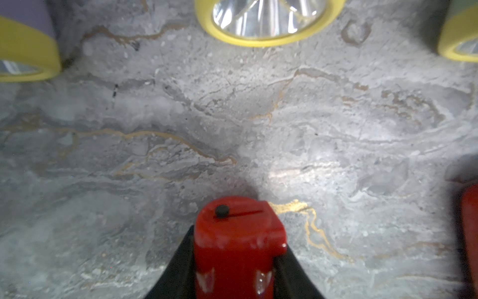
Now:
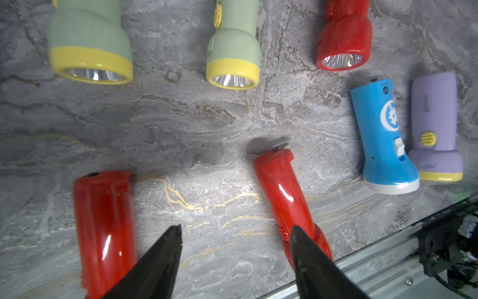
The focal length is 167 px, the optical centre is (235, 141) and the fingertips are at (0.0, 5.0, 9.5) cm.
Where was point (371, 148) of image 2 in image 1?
out of view
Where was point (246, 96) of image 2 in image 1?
[475, 76]
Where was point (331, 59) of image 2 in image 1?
out of view
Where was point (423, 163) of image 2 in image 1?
out of view
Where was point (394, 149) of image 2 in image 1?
out of view
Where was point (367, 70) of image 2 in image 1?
out of view
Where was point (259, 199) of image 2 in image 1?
[441, 252]
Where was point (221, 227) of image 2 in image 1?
[374, 285]
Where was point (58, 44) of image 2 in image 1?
out of view
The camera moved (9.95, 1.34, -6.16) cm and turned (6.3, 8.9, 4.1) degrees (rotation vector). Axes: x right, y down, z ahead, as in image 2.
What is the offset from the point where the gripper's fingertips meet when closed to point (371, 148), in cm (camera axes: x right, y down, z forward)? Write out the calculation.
In image 1: out of view, so can't triangulate
Estimated depth ≈ 18.9 cm
Right of the camera = (x − centre x) × depth / focal length = (371 − 235) × 18.9 / 167 = 15.4 cm
Down from the camera = (y − centre y) × depth / focal length = (148 − 141) × 18.9 / 167 = 0.8 cm
Offset = (right, down, depth) − fingertips = (15.4, 0.8, 18.9) − (0.0, 5.0, 9.5) = (15.4, -4.2, 9.4) cm
If I closed now, would that point be between the fingertips? no
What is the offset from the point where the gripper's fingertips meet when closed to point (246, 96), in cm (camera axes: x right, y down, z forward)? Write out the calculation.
In image 1: (475, 76)
Lens distortion: small
Corrected for the turn = (475, 76) rotated by (-6.3, -8.9, -4.1) degrees = (400, 93)
Parallax in x = 400 − 246 = 154 px
Pixels from centre = 400 − 235 = 165 px
Depth = (focal length × move right − pixels from centre × move ahead) / parallax = (167 × 9.95 − 165 × (-6.16)) / 154 = (1661.65 − (-1016.4)) / 154 = 2678.05 / 154 = 17.4 cm
Right of the camera ≈ 1.1 cm
Down from the camera ≈ -4.3 cm
Offset = (right, down, depth) − fingertips = (1.1, -4.3, 17.4) − (0.0, 5.0, 9.5) = (1.1, -9.3, 7.9) cm
If I closed now, would that point be between the fingertips? no
